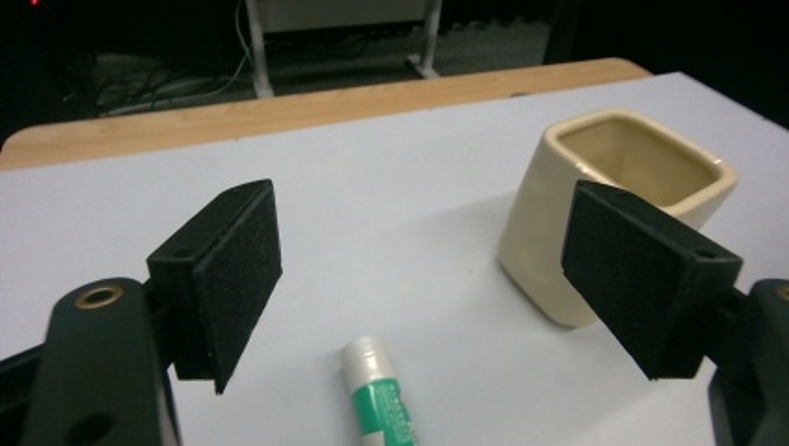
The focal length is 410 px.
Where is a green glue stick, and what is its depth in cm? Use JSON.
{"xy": [371, 378], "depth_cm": 19.8}
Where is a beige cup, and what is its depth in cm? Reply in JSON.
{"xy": [613, 147], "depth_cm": 25.8}
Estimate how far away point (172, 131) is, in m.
0.405
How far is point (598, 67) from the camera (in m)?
0.602
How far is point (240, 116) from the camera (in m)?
0.435
